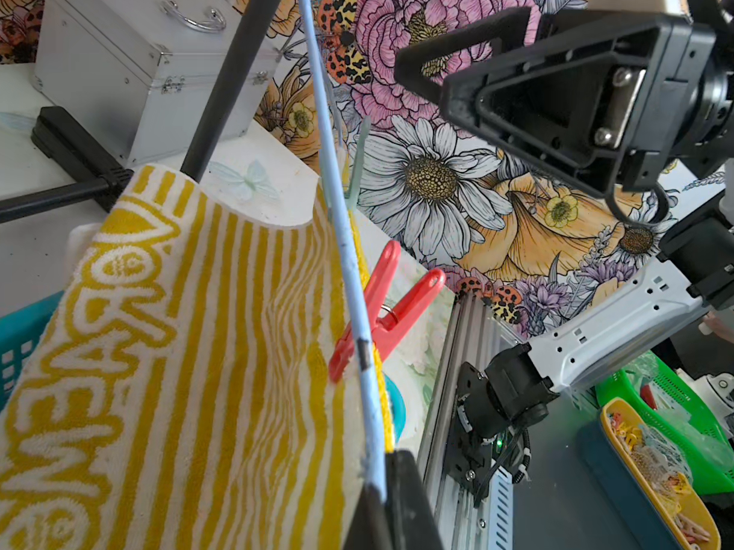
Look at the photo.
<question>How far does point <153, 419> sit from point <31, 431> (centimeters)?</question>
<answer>~5.6 cm</answer>
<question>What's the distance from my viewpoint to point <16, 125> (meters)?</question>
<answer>~0.497 m</answer>
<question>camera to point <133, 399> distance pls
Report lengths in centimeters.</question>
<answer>~26.0 cm</answer>
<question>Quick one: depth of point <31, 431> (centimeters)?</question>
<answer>~23.7 cm</answer>
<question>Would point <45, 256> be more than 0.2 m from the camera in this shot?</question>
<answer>Yes</answer>
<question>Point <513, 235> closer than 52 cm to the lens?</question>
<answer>No</answer>
